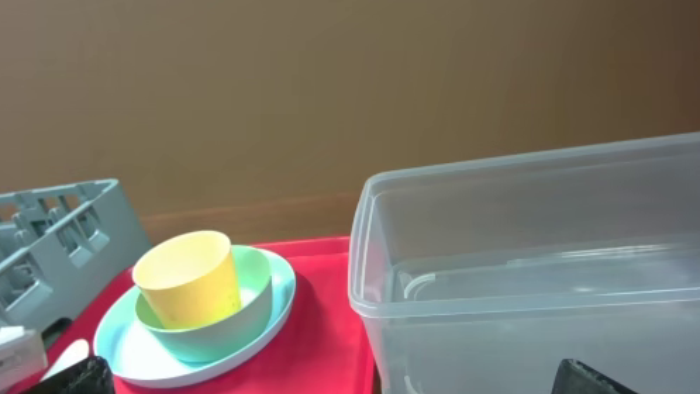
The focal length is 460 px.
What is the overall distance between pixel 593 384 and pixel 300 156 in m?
0.566

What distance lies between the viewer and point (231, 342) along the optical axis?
13.53 inches

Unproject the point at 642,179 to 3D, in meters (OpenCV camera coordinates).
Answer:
(0.235, -0.014, 0.375)

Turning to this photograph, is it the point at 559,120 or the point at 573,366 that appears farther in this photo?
the point at 559,120

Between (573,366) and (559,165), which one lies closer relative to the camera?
(573,366)

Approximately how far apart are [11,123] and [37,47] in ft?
0.425

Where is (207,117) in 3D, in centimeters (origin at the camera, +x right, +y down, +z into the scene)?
(-19.3, -10.8, 61.7)

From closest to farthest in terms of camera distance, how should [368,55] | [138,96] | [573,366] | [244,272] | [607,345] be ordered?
[573,366] → [607,345] → [244,272] → [368,55] → [138,96]

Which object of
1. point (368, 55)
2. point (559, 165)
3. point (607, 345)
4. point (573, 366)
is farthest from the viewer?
point (368, 55)

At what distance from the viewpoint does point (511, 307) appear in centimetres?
22.7

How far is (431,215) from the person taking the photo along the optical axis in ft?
1.328

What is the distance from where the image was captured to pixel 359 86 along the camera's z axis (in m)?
0.582

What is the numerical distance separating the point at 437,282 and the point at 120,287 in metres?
0.334

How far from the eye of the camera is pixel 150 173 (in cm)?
66.1

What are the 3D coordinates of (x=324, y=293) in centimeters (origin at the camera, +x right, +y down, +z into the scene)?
(-2.4, 9.0, 42.5)

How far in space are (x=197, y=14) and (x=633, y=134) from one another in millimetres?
557

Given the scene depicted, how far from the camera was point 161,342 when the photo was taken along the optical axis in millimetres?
352

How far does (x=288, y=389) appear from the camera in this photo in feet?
1.070

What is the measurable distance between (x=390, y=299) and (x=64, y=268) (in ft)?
1.040

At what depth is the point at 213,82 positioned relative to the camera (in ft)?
1.955

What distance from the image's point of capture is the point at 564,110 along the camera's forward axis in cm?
57.2

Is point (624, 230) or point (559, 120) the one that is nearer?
point (624, 230)
